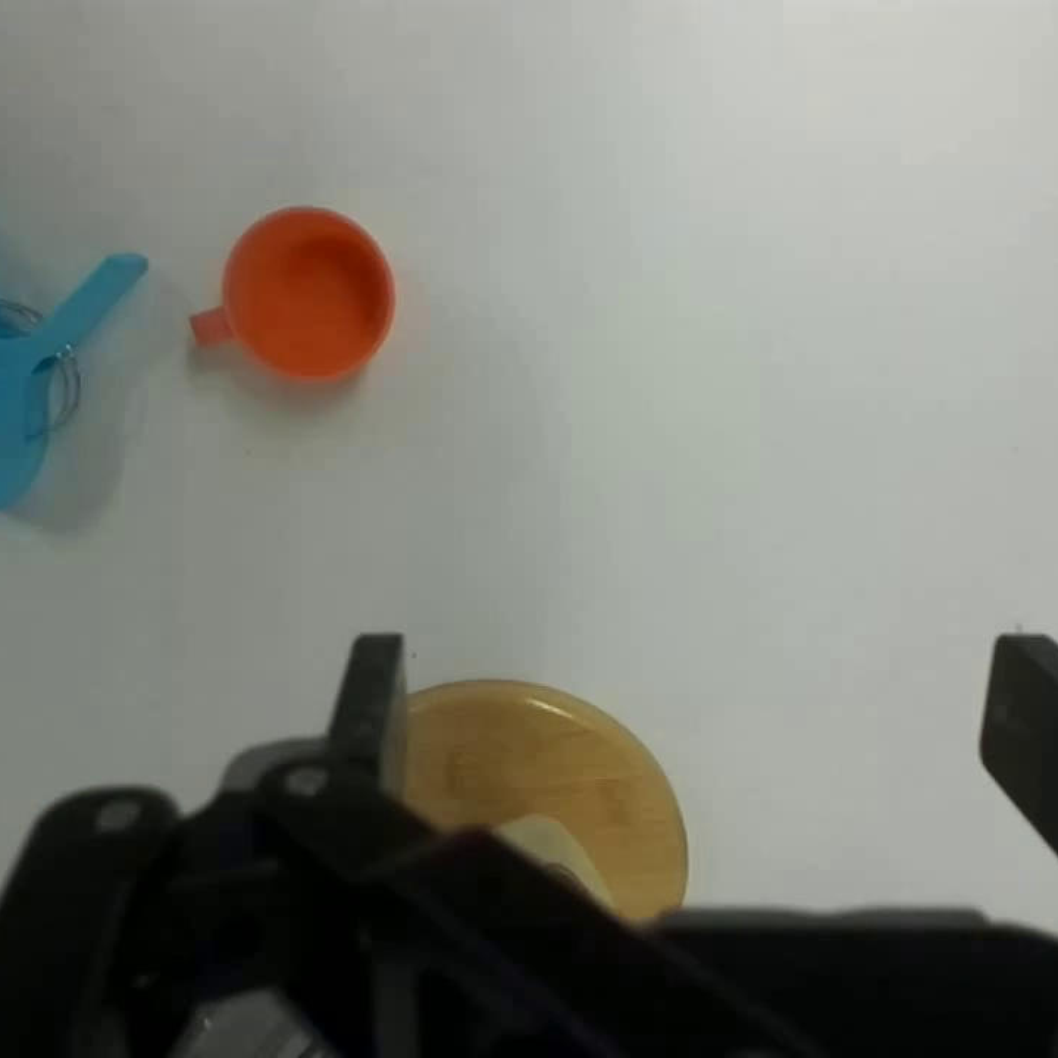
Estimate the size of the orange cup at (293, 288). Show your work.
Physical size: about 5.9 cm
Opposite edges: (226, 264), (389, 323)
Size in pixels = sqrt((389 - 226)^2 + (323 - 264)^2) = 173 px
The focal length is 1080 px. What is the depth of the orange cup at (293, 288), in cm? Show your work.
Depth = focal length * physical size / size in pixels = 1080 * 5.9 / 173 = 36.8 cm
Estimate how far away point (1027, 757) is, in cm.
14.7
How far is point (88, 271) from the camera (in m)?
0.404
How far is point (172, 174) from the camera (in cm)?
39.2
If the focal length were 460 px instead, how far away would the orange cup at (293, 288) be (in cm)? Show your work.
Depth = focal length * physical size / size in pixels = 460 * 5.9 / 173 = 15.7 cm
